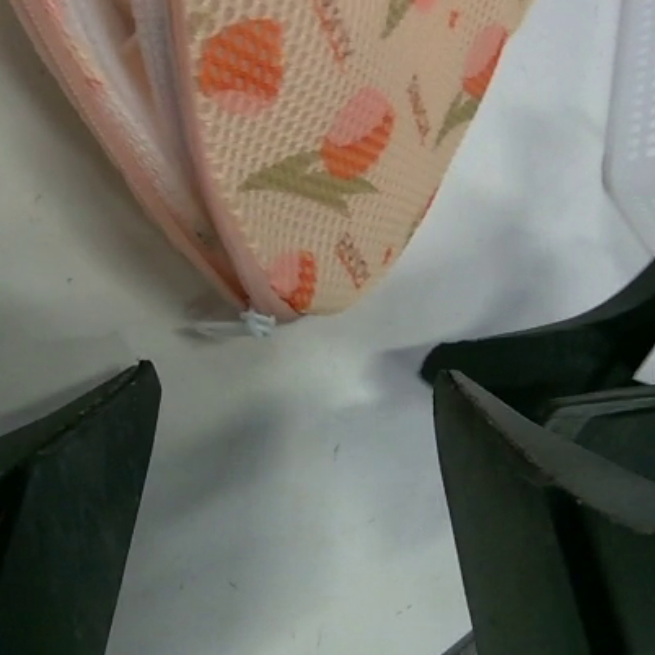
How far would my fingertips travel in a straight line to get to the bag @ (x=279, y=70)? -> 6.8 centimeters
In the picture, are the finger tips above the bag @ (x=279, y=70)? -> no
